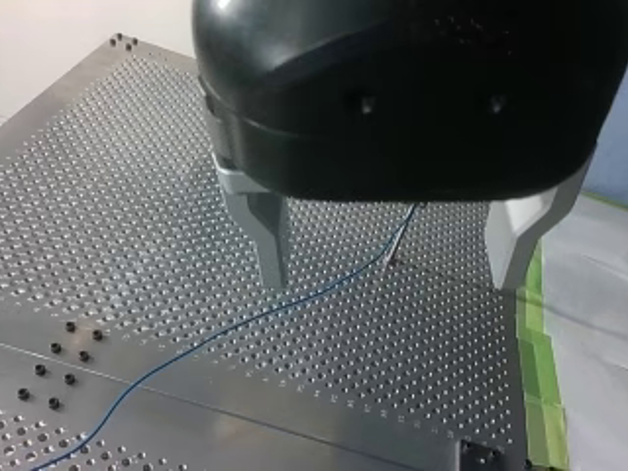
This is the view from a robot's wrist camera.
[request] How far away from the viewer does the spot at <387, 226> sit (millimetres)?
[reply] Roughly 934 mm.
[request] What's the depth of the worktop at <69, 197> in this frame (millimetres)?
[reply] Roughly 815 mm.
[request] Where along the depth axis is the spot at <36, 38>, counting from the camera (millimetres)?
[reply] Roughly 1735 mm.
